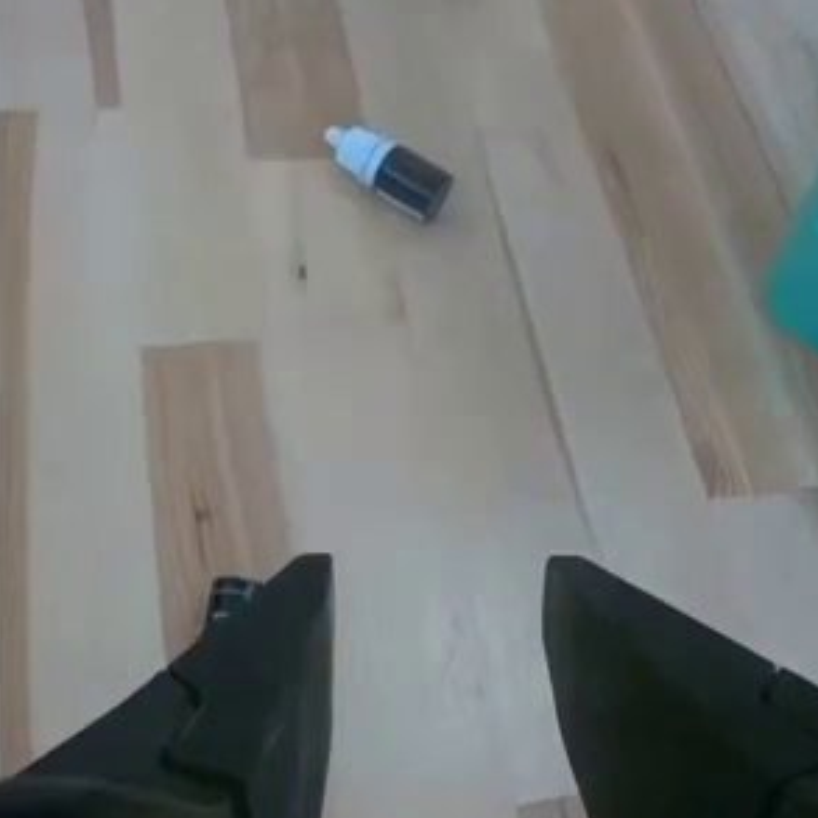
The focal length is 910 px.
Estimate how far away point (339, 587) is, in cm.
26.6
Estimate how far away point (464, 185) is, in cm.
33.8
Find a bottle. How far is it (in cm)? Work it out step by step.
Location: (386, 166)
Edges: (328, 134), (443, 203)
Apparent size = sqrt((443 - 328)**2 + (203 - 134)**2) = 134 px
Actual size ~ 4.8 cm
Distance from the camera = focal length * actual size / apparent size = 910 * 4.8 / 134 = 32.6 cm
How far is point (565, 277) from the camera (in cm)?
32.7
